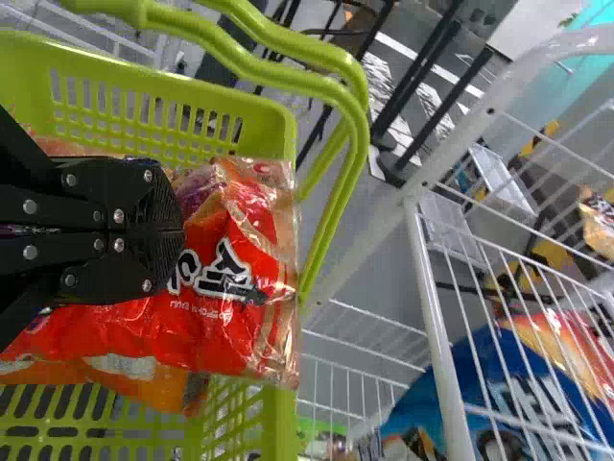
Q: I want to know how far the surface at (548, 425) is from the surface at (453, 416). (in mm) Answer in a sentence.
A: A string stretched from the surface at (548, 425) to the surface at (453, 416) would measure 160 mm.
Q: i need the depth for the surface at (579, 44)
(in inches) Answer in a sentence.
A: The distance between the lens and the surface at (579, 44) is 9.4 in.
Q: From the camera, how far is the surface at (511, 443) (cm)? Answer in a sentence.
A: Relative to the camera, the surface at (511, 443) sits at a depth of 30.1 cm.
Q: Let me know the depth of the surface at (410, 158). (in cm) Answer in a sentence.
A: In camera coordinates, the surface at (410, 158) has a depth of 264.6 cm.
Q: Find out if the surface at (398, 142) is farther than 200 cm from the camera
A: yes
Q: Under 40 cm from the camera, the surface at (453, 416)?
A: yes
